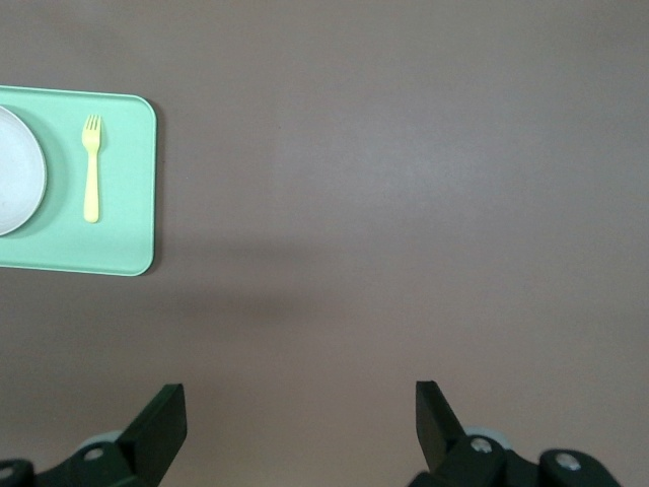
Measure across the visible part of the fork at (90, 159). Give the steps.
True span ≈ 15.8 cm
Edge pixels: (89, 222), (92, 115)
Span in pixels = √((92 − 89)² + (222 − 115)²) = 107 px
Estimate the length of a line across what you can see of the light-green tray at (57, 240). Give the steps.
True span ≈ 26.7 cm
Edge pixels: (75, 271), (78, 91)
Span in pixels = √((78 − 75)² + (271 − 91)²) = 180 px
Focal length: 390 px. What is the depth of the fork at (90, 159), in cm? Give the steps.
Depth = focal length × true span ÷ span in pixels = 390 × 15.8 ÷ 107 = 57.6 cm
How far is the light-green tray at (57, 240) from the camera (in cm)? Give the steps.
Depth = focal length × true span ÷ span in pixels = 390 × 26.7 ÷ 180 = 57.9 cm
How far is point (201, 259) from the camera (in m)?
0.594
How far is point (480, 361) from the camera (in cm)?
60.1
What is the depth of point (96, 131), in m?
0.572
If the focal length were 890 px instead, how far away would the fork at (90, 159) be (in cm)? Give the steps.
Depth = focal length × true span ÷ span in pixels = 890 × 15.8 ÷ 107 = 131.4 cm
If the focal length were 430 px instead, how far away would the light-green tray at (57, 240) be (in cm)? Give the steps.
Depth = focal length × true span ÷ span in pixels = 430 × 26.7 ÷ 180 = 63.8 cm
